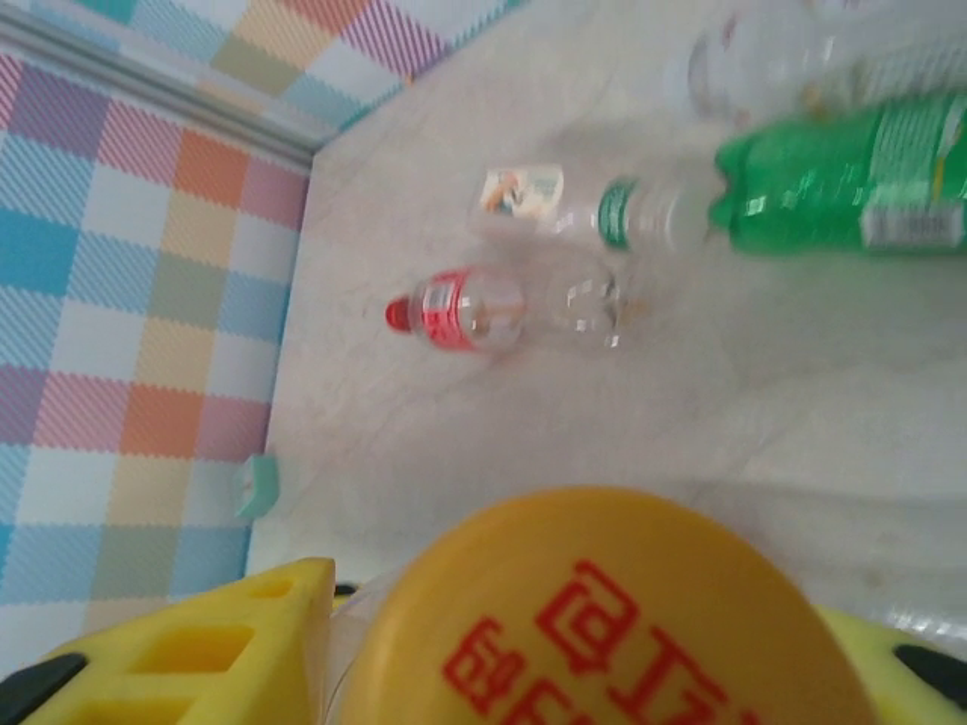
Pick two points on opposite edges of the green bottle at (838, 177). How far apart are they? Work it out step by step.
Actual span: about 5.3 cm
Edge pixels: (838, 118), (839, 248)
Span in the image = sqrt((839 - 838)^2 + (248 - 118)^2) = 130 px
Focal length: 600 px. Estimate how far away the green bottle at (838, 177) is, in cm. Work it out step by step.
Depth = focal length * actual span / span in the image = 600 * 5.3 / 130 = 24.5 cm
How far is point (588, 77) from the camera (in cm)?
43.9
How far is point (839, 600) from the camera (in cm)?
25.6
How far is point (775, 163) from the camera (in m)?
0.257
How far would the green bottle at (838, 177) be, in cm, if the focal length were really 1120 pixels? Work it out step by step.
Depth = focal length * actual span / span in the image = 1120 * 5.3 / 130 = 45.7 cm
